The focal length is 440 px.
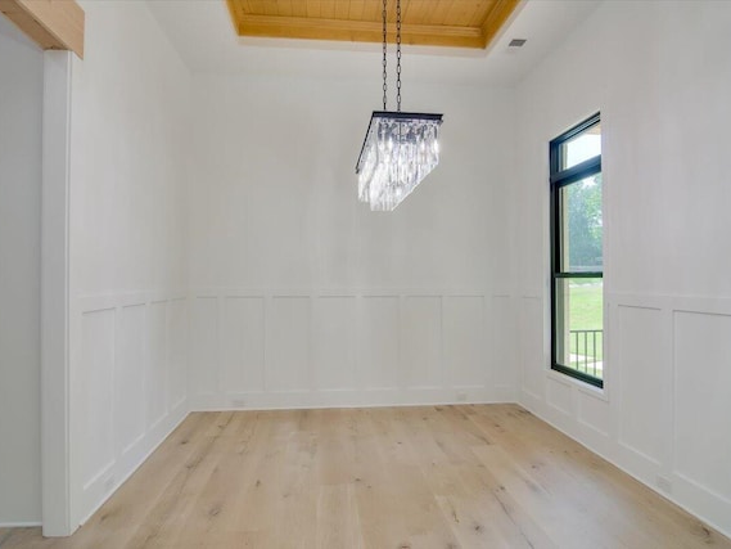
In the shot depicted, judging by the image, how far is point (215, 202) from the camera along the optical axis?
4.13m

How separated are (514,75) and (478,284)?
202 cm

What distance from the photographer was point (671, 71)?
2.43m

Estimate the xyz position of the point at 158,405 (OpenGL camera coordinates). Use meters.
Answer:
(-1.56, -0.99, -3.33)

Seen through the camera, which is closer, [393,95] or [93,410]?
[93,410]

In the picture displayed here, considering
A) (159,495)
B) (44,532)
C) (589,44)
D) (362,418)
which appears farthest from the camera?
(362,418)

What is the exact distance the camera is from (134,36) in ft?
9.56

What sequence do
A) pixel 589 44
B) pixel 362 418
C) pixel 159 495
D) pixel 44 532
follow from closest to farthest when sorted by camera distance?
pixel 44 532, pixel 159 495, pixel 589 44, pixel 362 418

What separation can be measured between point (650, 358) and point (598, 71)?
6.56 ft

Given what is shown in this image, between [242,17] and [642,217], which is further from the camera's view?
[242,17]

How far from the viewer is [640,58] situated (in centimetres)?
266

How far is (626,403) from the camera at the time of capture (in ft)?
9.07

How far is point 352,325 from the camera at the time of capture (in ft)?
13.9

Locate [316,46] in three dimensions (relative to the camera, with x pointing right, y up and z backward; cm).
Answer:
(-41, 191, -369)

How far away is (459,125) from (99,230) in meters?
3.33

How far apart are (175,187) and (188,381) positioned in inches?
69.2

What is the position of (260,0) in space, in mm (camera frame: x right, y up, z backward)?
(-813, 2113, -3398)

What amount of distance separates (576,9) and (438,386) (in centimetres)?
329

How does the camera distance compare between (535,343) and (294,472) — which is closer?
(294,472)

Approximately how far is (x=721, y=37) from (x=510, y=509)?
260 cm

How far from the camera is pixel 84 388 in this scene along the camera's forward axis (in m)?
2.29

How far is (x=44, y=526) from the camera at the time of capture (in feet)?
6.92

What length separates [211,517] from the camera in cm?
227
